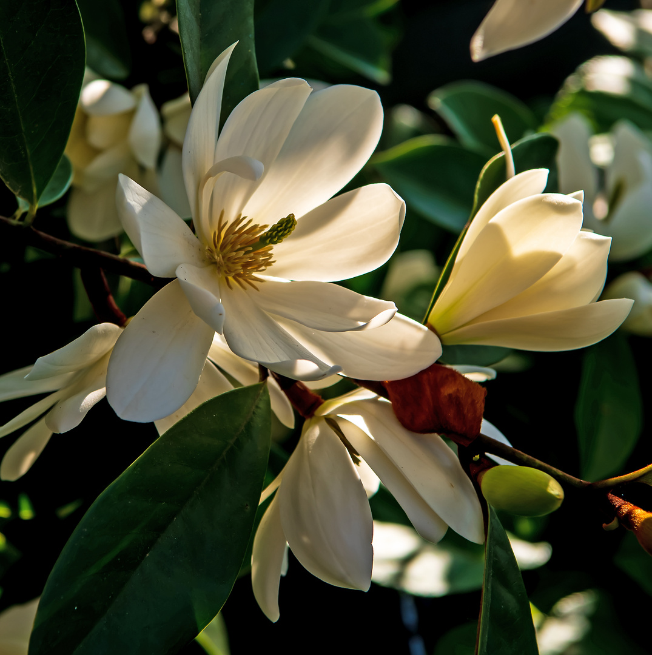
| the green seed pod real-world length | 0.7 in |
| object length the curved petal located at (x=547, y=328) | 1.7 in |
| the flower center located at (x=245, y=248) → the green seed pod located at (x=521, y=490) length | 3.4 in |
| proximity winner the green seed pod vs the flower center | The green seed pod |
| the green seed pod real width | 0.4 in |
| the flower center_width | 0.8 in |
